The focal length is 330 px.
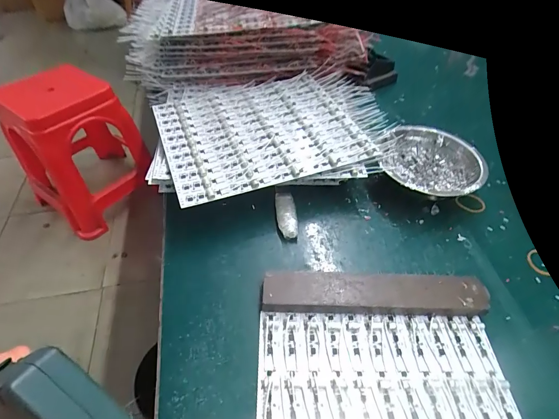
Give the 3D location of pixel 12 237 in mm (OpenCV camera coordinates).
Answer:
(-1029, 107, 1279)

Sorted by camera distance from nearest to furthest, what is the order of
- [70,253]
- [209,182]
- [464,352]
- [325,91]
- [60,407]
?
[60,407] → [464,352] → [209,182] → [325,91] → [70,253]

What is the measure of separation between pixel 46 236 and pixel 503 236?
148.9 cm

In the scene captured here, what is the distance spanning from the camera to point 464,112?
1.718ft

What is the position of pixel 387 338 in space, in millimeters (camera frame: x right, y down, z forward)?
(93, 110, 285)

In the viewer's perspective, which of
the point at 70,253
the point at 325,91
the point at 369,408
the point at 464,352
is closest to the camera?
the point at 369,408

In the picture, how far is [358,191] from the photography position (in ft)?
1.317

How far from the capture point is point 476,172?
39.1 centimetres

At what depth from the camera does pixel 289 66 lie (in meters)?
0.481

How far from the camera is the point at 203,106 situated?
444mm

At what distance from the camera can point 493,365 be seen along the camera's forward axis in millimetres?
273

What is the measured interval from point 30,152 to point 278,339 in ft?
4.250

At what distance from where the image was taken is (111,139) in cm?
150.7

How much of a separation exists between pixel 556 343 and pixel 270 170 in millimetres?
305

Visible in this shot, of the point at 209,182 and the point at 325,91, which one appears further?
the point at 325,91

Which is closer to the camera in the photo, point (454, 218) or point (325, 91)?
point (454, 218)

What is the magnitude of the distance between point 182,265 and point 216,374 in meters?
0.114

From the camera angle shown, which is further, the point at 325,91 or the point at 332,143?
the point at 325,91

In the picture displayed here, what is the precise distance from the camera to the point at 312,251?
1.126 ft

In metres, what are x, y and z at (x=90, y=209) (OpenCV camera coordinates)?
(-0.727, 0.000, 1.275)

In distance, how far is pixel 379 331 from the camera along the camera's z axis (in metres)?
0.288

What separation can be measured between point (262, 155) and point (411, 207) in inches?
7.22
